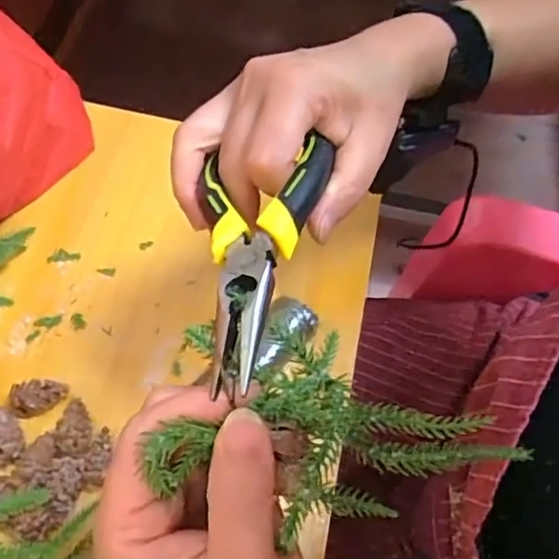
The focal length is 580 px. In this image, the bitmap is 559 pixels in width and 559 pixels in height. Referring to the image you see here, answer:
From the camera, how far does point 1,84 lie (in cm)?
40.7

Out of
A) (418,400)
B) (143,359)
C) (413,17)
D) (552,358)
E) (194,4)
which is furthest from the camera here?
(194,4)

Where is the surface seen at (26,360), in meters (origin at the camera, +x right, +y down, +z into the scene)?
(-0.179, 0.057, 0.406)

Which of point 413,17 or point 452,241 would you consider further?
point 452,241

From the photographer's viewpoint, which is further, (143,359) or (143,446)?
(143,359)

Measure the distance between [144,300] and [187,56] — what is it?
48.3 centimetres

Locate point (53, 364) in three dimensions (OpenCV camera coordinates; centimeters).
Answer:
(-16.0, 6.0, 40.6)

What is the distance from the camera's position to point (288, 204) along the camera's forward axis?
23.1 centimetres

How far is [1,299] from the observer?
423mm

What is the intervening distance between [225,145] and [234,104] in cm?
2.1

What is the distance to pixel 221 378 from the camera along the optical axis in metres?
0.179

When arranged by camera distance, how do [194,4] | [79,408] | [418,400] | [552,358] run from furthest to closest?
[194,4] > [418,400] > [79,408] > [552,358]

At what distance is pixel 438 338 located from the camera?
1.623 feet

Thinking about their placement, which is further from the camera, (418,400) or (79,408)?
(418,400)

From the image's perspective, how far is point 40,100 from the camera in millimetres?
443

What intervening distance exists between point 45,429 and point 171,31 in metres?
0.564

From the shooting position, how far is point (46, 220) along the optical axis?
0.457 metres

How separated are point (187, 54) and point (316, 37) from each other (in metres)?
0.187

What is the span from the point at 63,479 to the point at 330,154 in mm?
257

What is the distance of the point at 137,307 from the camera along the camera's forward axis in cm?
43.3

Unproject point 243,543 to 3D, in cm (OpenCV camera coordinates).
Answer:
(-1.0, 7.5, 16.9)

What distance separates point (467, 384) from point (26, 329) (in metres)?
0.340

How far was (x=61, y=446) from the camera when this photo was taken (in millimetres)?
365
